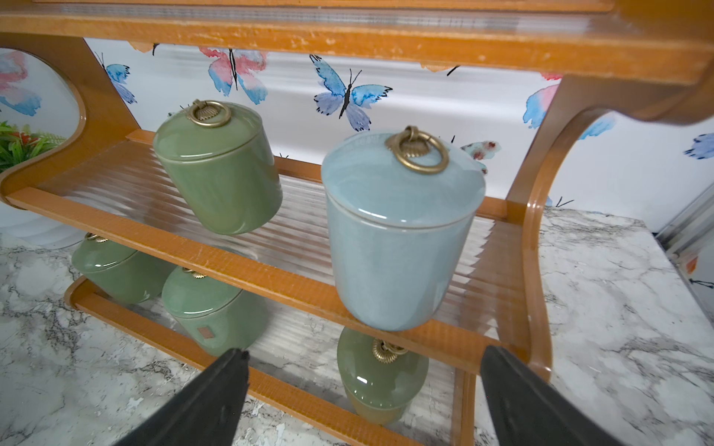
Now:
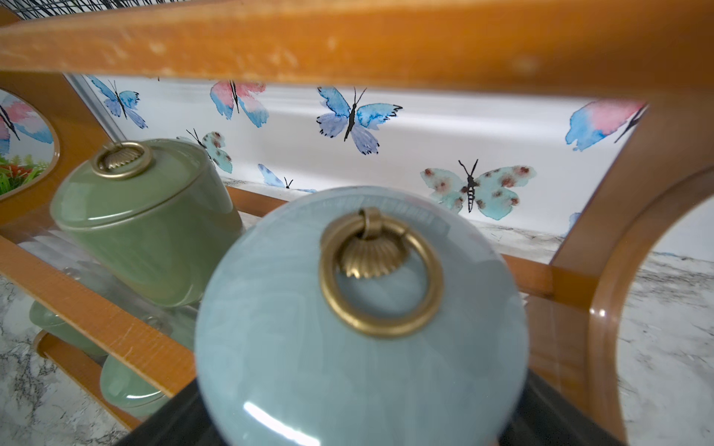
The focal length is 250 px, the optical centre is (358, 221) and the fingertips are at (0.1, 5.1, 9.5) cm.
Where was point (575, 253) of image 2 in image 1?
[519, 186]
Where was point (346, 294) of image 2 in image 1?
[407, 159]
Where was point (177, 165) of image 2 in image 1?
[240, 124]
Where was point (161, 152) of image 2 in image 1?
[230, 112]
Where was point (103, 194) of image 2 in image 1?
[197, 137]
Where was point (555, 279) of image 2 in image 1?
[508, 207]
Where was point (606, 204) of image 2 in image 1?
[535, 150]
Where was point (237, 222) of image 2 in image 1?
[276, 174]
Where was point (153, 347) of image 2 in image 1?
[224, 259]
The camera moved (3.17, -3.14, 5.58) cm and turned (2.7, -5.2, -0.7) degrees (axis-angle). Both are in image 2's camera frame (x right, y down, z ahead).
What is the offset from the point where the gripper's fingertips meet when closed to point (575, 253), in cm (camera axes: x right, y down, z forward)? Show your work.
In image 1: (519, 186)
Lens distortion: small, but non-square pixels can throw off triangulation
Depth by eye ≈ 13.1 cm
Right of the camera = (x - centre x) * depth / focal length = (575 - 358) * 13.1 / 250 = 11.4 cm
Down from the camera = (y - centre y) * depth / focal length = (253 - 221) * 13.1 / 250 = 1.7 cm
Offset = (right, down, depth) - fingertips = (11.4, 1.7, 13.1) - (0.1, 5.1, 9.5) = (11.3, -3.4, 3.6) cm
Is that point where the fingertips would close? no
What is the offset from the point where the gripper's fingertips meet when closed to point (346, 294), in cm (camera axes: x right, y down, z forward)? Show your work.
In image 1: (407, 159)
Lens distortion: small, but non-square pixels can throw off triangulation
Depth by eye ≈ 5.3 cm
Right of the camera ≈ -0.3 cm
Down from the camera ≈ 1.4 cm
Offset = (right, down, depth) - fingertips = (-0.3, 1.4, 5.3) - (0.1, 5.1, 9.5) = (-0.4, -3.7, -4.2) cm
Is that point where the fingertips would close? no
